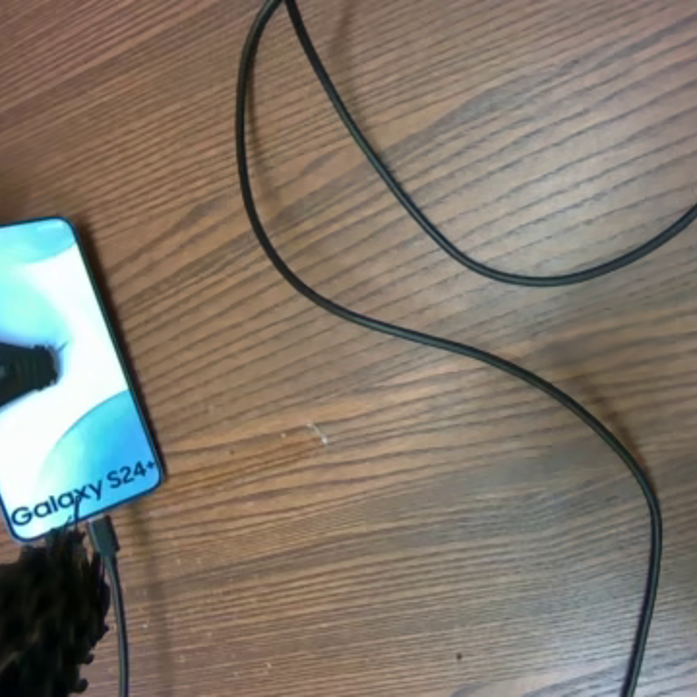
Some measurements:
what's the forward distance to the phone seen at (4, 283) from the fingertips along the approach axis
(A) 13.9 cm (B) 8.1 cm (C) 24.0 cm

(C)

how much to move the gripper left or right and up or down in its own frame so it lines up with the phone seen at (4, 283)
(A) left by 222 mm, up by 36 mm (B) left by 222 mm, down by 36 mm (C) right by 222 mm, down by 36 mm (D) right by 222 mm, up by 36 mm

(B)

